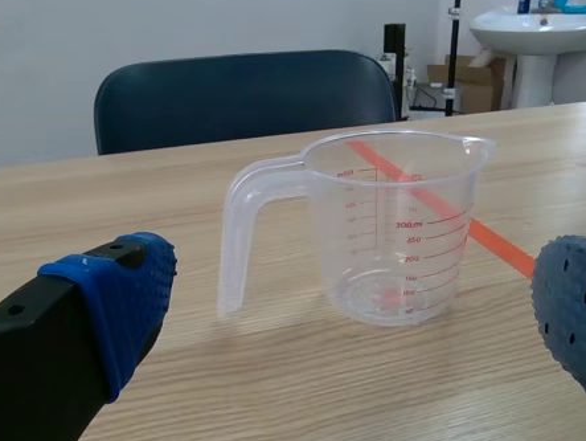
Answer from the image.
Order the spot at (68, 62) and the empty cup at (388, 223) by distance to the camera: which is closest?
the empty cup at (388, 223)
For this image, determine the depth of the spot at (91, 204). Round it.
0.46 m
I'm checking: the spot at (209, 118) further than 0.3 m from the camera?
yep
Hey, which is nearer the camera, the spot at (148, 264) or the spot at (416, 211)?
the spot at (148, 264)
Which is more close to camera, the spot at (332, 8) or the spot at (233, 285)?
the spot at (233, 285)
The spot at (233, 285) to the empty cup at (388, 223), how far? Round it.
0.09 m
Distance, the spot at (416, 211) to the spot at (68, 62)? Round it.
1.84 m
